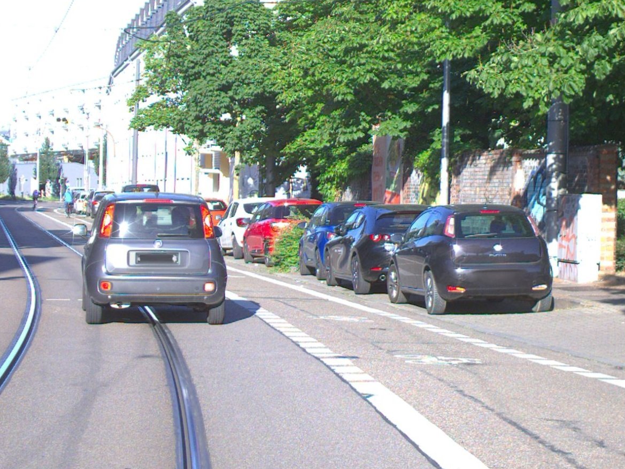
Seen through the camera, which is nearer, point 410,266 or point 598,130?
point 410,266

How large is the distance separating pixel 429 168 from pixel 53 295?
18072mm

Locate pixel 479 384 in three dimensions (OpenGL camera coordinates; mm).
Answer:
(1352, -1203, -14881)

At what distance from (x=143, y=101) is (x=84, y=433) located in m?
51.2

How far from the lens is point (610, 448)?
11.2 m

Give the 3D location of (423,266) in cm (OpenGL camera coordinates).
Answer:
(160, -45, -2644)

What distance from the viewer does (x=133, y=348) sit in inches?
702

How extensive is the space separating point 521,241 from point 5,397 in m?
12.1

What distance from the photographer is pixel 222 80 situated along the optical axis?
52079 millimetres

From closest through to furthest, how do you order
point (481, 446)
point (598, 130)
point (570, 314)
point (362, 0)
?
point (481, 446) < point (570, 314) < point (598, 130) < point (362, 0)

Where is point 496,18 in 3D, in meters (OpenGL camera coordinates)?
(3.57, 4.15, -35.50)

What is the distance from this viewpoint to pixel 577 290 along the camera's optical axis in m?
28.1

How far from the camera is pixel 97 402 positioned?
43.6 ft

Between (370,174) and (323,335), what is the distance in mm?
28396

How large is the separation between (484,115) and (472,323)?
1833 centimetres

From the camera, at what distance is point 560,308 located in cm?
2466

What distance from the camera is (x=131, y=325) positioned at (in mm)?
20905

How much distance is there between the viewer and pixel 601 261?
2956 cm

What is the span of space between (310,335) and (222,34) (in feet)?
109

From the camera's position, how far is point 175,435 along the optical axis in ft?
38.6

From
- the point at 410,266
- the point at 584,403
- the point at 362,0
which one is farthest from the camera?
the point at 362,0

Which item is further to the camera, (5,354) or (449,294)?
(449,294)
